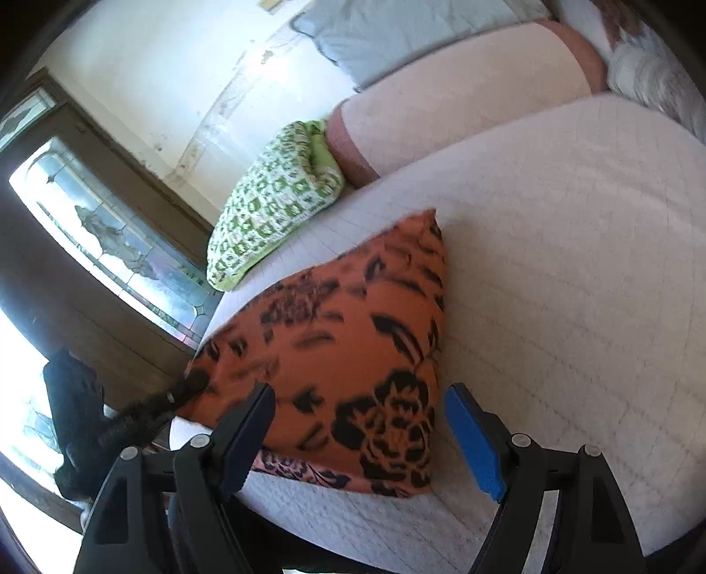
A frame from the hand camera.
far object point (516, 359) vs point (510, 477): point (516, 359)
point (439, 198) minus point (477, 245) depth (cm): 10.5
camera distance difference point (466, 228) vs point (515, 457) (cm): 25.8
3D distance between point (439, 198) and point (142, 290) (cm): 132.7
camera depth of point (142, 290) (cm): 102.1
